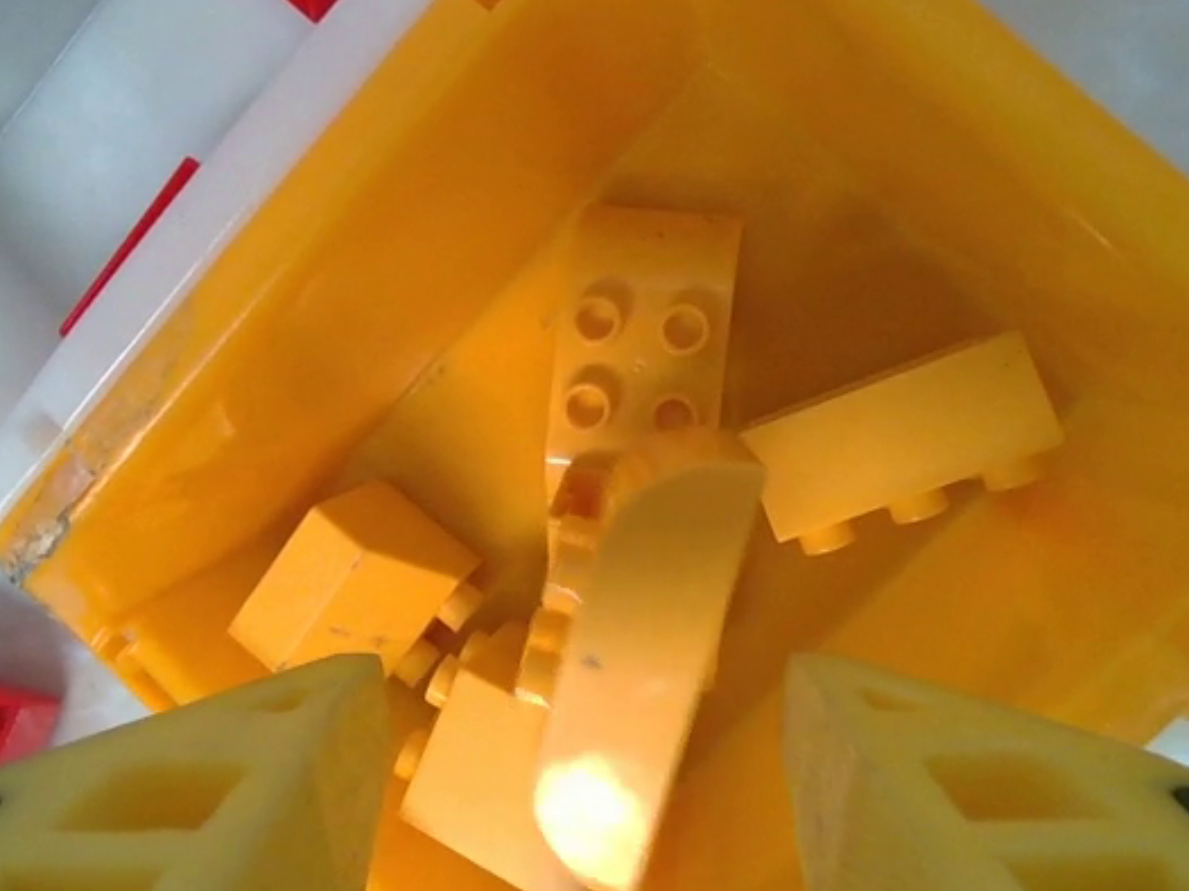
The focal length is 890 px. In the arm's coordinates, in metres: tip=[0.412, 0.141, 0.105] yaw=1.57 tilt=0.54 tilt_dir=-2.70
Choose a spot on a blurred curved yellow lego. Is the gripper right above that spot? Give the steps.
Blurred curved yellow lego: pixel (647, 625)
Going straight down, the gripper lands at: (631, 632)
Error right in the picture ~ 0.002 m
Error up in the picture ~ 0.002 m
Picture right, in the arm's axes = (cos(yaw), sin(yaw)) = (cos(1.57), sin(1.57)) = (0.001, 1.000)
Picture up, in the arm's axes = (-sin(yaw), cos(yaw)) = (-1.000, 0.001)
Move = error right * picture right + error up * picture up = 0.002 * (0.001, 1.000) + 0.002 * (-1.000, 0.001) = (-0.002, 0.002) m
Target = tip + move = (0.412, 0.141) + (-0.002, 0.002) = (0.410, 0.143) m
Length of the move = sqrt((-0.002)**2 + 0.002**2) = 0.003 m
Lined up (within 0.02 m)? 0.003 < 0.02, so yes
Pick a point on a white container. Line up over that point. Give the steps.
White container: pixel (105, 105)
Going straight down, the gripper lands at: (631, 632)
Error right in the picture ~ -0.139 m
Error up in the picture ~ 0.101 m
Picture right, in the arm's axes = (cos(yaw), sin(yaw)) = (cos(1.57), sin(1.57)) = (0.001, 1.000)
Picture up, in the arm's axes = (-sin(yaw), cos(yaw)) = (-1.000, 0.001)
Move = error right * picture right + error up * picture up = -0.139 * (0.001, 1.000) + 0.101 * (-1.000, 0.001) = (-0.101, -0.139) m
Target = tip + move = (0.412, 0.141) + (-0.101, -0.139) = (0.311, 0.002) m
Length of the move = sqrt((-0.101)**2 + (-0.139)**2) = 0.172 m
Lined up to begin with (within 0.02 m)? 0.172 >= 0.02, so no
